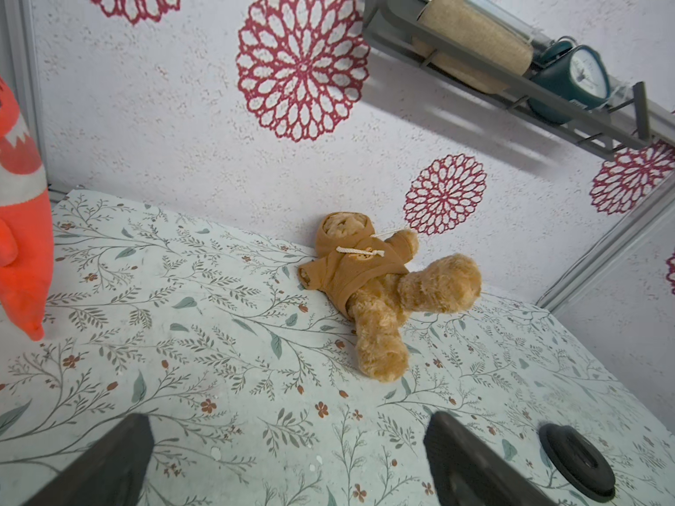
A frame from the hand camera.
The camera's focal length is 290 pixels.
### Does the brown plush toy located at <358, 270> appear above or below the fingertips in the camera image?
above

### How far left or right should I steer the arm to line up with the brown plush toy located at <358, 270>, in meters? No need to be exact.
0.09 right

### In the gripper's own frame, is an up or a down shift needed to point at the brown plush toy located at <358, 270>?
down

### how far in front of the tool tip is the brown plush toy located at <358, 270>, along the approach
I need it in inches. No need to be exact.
13

